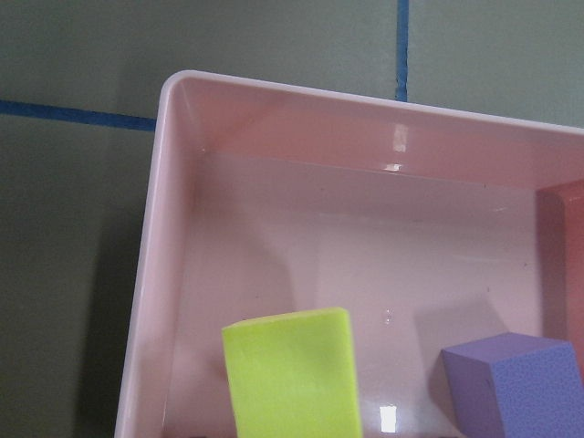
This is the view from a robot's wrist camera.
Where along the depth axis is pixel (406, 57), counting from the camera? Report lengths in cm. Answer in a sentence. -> I'd say 35.6cm.
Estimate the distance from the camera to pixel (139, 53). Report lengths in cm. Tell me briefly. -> 32.2cm or so.
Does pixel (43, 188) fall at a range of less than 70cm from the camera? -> yes
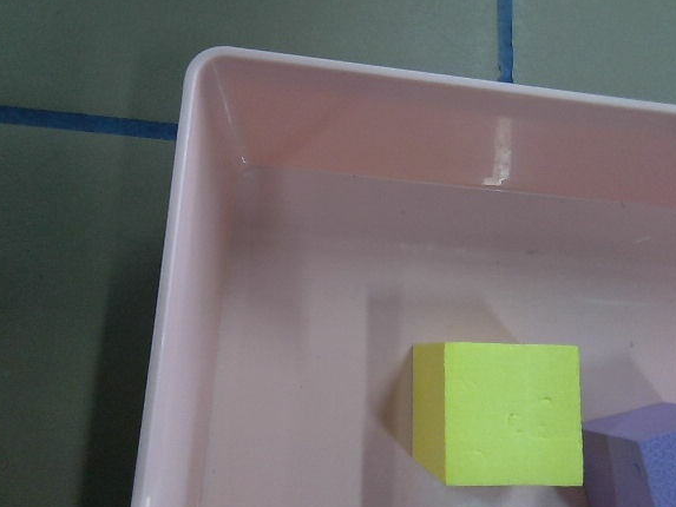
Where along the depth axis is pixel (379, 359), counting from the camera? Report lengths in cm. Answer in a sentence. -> I'd say 29.8cm.
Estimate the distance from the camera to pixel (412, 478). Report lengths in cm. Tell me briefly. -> 28.8cm or so.
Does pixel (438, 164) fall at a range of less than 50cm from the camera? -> yes
